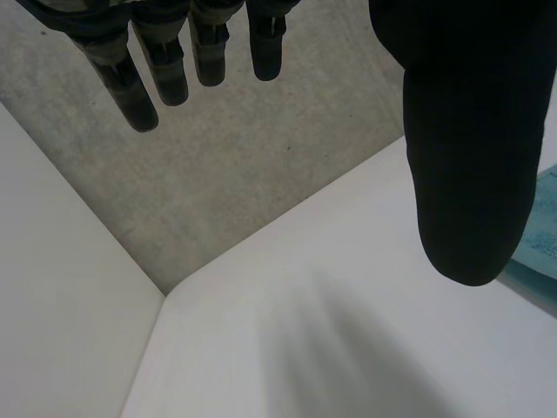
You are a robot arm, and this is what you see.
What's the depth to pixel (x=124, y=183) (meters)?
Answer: 0.615 m
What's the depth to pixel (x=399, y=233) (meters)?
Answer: 0.378 m
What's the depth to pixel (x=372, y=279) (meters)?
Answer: 0.336 m
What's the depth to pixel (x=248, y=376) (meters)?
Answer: 0.315 m
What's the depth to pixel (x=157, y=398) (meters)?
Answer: 0.373 m
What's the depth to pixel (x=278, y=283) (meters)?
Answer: 0.435 m
